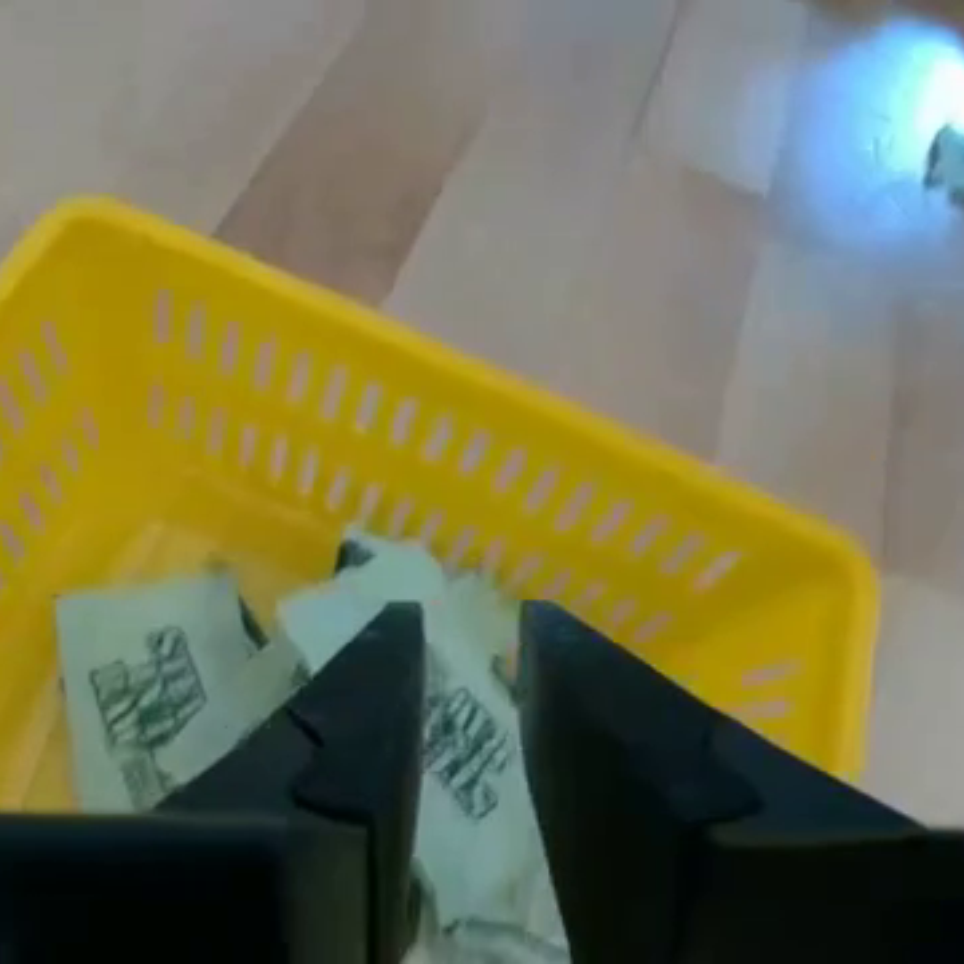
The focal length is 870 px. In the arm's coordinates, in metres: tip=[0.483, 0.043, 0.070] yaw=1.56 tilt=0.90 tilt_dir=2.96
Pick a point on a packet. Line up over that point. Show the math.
Packet: pixel (467, 764)
Spot straight below the gripper: (341, 767)
Gap right in the picture ≈ 0.016 m
Gap up in the picture ≈ -0.005 m
Picture right, in the arm's axes = (cos(yaw), sin(yaw)) = (cos(1.56), sin(1.56)) = (0.011, 1.000)
Picture up, in the arm's axes = (-sin(yaw), cos(yaw)) = (-1.000, 0.011)
Move = gap right × picture right + gap up × picture up = 0.016 × (0.011, 1.000) + (-0.005) × (-1.000, 0.011) = (0.005, 0.016) m
Goal = tip + move = (0.483, 0.043) + (0.005, 0.016) = (0.488, 0.059) m
Length of the move = √(0.005² + 0.016²) = 0.017 m
Lined up before moving (within 0.02 m)? 0.017 < 0.02, so yes
